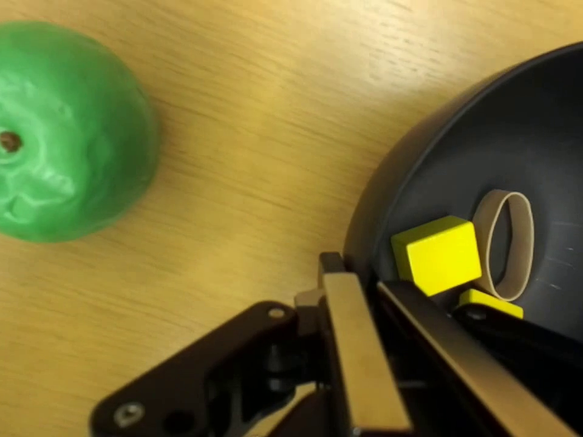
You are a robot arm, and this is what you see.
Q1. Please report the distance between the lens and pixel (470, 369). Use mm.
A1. 93 mm

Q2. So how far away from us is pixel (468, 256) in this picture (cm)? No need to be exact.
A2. 20 cm

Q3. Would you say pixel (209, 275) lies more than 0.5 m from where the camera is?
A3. no

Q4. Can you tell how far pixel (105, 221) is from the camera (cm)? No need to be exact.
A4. 16 cm

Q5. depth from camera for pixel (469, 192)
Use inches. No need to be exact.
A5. 8 in

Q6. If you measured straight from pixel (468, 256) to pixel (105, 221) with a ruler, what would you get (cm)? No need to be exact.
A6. 15 cm

